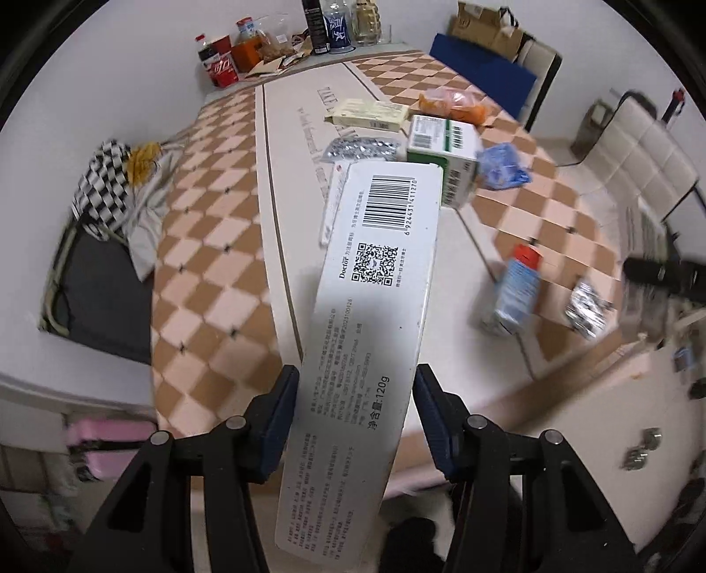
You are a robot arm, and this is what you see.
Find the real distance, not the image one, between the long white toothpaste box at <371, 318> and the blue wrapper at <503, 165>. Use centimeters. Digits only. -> 34.5
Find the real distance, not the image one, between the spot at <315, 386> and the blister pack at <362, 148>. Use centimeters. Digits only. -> 37.2
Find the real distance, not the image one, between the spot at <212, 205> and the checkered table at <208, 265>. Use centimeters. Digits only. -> 11.4
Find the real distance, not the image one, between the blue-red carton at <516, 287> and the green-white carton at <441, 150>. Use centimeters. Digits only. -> 15.8
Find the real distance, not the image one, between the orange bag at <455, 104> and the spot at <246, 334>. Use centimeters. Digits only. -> 47.0
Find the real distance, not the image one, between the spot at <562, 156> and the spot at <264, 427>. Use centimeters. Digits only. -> 218.1
